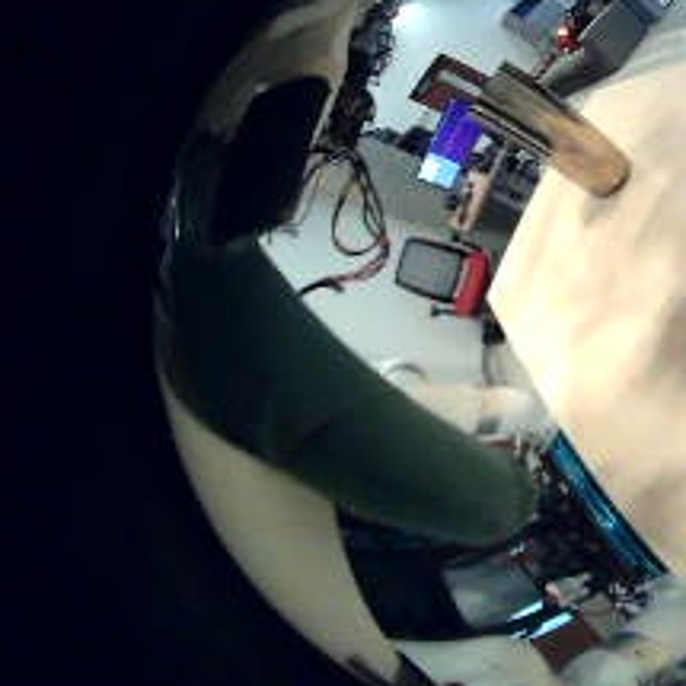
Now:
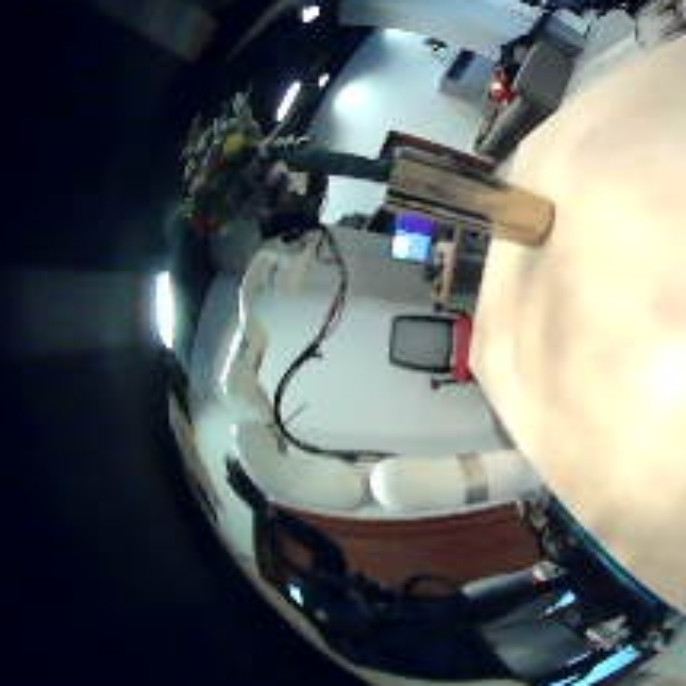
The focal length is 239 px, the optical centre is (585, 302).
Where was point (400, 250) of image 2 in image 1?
[428, 173]
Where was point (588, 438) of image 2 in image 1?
[624, 390]
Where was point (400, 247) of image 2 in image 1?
[428, 170]
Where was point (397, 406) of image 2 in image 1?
[393, 327]
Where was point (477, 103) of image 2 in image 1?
[535, 44]
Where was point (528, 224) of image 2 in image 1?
[602, 173]
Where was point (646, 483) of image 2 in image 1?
[677, 439]
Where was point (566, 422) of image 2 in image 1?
[601, 371]
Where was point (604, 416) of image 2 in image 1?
[648, 371]
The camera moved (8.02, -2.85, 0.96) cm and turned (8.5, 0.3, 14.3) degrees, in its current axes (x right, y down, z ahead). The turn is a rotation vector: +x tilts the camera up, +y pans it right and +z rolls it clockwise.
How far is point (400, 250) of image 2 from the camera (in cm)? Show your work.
In image 1: (428, 173)
Lens distortion: too large to triangulate
Estimated depth ≈ 167.6 cm
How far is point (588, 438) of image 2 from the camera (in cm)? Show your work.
In image 1: (624, 390)
Lens distortion: too large to triangulate
Estimated depth ≈ 28.0 cm
